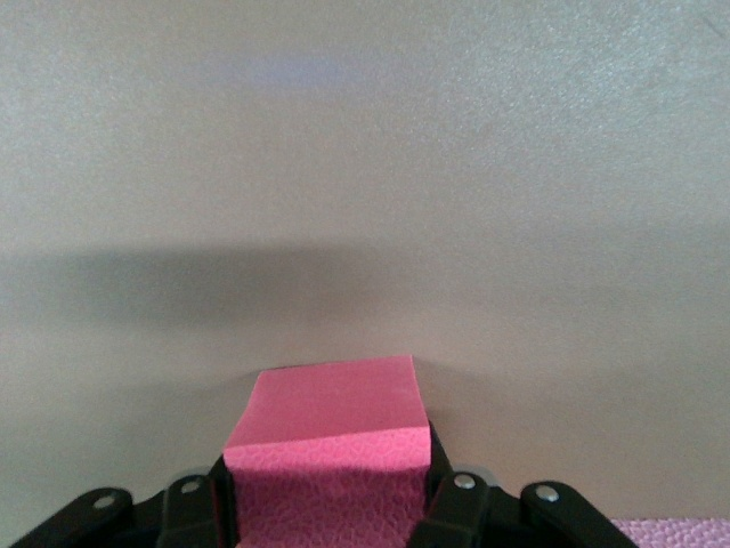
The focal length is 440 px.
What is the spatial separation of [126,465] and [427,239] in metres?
0.164

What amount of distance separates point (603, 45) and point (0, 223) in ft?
0.760

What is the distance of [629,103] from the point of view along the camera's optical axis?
149mm

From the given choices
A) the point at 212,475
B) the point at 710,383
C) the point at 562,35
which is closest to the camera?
the point at 212,475

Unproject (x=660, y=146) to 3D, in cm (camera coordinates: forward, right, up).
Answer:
(15.1, 10.1, 4.5)

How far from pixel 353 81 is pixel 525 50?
0.059 m

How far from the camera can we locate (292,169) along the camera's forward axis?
0.527ft

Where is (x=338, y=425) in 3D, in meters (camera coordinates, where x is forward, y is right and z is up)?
(0.127, -0.008, -0.043)

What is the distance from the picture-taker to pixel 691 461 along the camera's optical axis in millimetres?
176

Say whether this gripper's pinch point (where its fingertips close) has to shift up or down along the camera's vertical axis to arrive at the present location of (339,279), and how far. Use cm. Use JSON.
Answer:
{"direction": "up", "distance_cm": 5.8}

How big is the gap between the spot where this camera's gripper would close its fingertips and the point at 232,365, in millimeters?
52

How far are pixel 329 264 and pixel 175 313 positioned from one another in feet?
0.215

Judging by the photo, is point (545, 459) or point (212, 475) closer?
point (212, 475)

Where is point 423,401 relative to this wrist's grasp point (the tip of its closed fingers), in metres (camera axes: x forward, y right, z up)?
(0.014, 0.033, 0.009)

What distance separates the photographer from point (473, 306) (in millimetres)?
168

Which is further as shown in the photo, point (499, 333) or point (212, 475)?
point (499, 333)

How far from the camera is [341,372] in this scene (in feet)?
0.541

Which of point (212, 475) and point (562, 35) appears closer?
point (212, 475)

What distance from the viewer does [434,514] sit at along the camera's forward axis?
0.312 feet

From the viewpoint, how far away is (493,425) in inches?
7.01

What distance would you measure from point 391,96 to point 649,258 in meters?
0.110

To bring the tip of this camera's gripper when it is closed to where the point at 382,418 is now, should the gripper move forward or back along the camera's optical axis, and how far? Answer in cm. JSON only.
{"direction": "back", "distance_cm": 3.7}

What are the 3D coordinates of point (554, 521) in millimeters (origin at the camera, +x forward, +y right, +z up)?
(96, 41, -54)

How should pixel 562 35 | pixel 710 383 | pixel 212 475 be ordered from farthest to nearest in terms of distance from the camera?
pixel 710 383 → pixel 562 35 → pixel 212 475

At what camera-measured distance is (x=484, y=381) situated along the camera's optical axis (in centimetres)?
17.4

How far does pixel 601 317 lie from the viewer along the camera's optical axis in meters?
0.166

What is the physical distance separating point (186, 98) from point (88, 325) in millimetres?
100
